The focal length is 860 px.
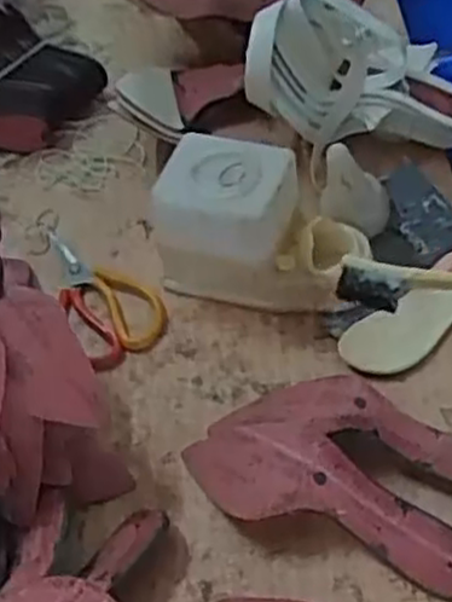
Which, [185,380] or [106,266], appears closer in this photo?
[185,380]

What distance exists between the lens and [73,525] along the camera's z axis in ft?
2.407

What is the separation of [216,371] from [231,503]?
15.1 cm

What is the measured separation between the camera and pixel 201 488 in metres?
0.737

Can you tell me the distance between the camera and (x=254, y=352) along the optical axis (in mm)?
833

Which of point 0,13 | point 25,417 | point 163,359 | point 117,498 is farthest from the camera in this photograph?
point 0,13

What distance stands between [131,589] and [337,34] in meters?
0.620

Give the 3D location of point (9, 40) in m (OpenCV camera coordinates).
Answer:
(-0.259, -0.311, 1.069)

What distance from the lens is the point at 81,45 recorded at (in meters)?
1.119

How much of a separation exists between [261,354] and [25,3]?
2.181ft

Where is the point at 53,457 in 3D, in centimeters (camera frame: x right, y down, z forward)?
(-14.5, 13.2, 73.1)

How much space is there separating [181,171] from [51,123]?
291 millimetres

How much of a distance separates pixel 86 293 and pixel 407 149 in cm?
38.8

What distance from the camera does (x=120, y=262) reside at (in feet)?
3.036

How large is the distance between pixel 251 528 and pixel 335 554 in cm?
7.0

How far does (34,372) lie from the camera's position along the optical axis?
0.676m

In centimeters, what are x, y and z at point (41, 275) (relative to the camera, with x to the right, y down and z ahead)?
(-19.1, -2.6, 91.1)

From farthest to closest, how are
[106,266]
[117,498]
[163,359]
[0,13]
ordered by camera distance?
[0,13] > [106,266] > [163,359] > [117,498]

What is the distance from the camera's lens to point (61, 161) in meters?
1.008

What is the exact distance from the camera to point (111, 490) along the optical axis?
2.443 ft

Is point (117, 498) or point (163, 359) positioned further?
point (163, 359)

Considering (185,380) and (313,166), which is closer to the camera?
(185,380)

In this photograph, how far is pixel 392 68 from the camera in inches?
37.99
